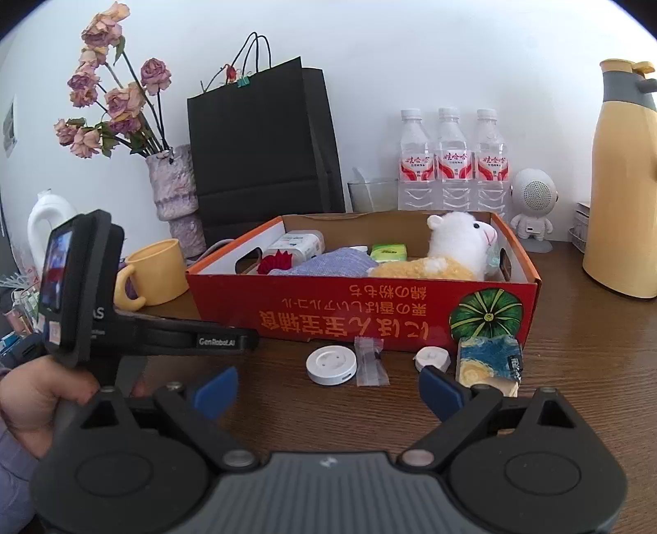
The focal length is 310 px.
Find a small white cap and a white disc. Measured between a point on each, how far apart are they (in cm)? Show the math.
Small white cap: pixel (436, 356), depth ≈ 23.0 cm
White disc: pixel (331, 366), depth ≈ 23.9 cm
Gap in the image plane ≈ 8.4 cm
Depth gap = 23.9 - 23.0 = 0.9 cm
Distance = √(gap in the image plane² + depth gap²) = √(8.4² + 0.9²) = 8.4 cm
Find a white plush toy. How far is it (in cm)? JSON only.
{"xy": [459, 243], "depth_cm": 24.8}
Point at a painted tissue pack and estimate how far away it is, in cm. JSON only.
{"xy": [487, 360], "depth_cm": 19.3}
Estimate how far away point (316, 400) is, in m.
0.220
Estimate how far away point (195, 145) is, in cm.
48.1
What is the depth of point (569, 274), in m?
0.329
